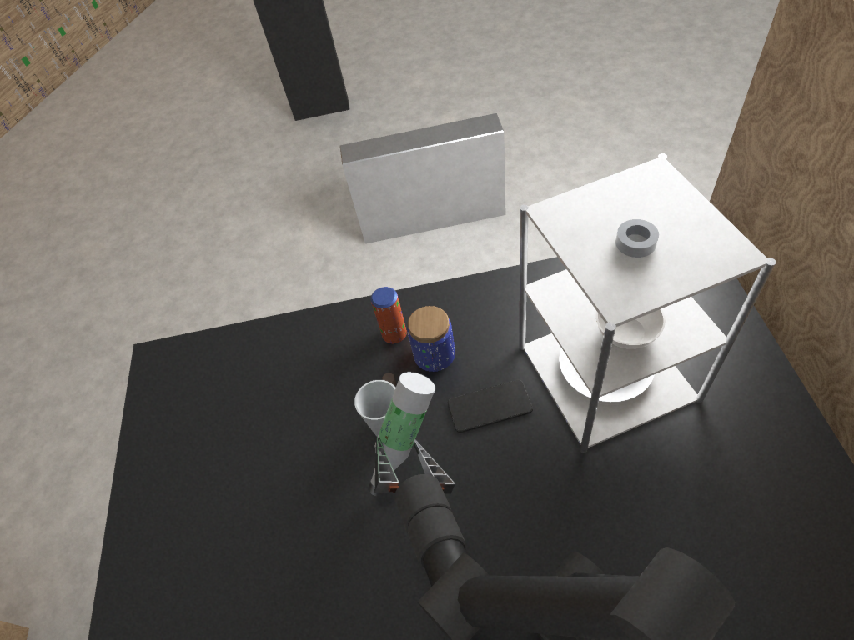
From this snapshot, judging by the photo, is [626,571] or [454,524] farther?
[626,571]

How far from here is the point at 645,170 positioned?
36.66 inches

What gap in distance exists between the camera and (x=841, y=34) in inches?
33.56

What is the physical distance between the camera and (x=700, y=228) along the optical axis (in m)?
0.850

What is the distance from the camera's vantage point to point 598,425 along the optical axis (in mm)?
1103

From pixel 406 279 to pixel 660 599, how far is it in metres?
2.037

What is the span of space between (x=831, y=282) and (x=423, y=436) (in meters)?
0.738

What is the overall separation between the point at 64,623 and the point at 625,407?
183.6 cm

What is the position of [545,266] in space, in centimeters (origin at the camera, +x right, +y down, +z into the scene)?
(26.4, -12.0, 134.6)

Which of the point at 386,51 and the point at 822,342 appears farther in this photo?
the point at 386,51

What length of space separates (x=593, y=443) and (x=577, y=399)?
0.301 feet

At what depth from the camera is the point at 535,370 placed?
47.01 inches

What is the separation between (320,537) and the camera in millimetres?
1051

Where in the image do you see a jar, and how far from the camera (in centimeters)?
(431,338), 112.7 centimeters

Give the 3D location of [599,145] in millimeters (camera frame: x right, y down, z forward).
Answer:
(815, -827, 2851)

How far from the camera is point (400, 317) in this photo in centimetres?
121.8

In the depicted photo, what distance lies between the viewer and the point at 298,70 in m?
3.030

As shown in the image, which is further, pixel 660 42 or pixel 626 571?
pixel 660 42
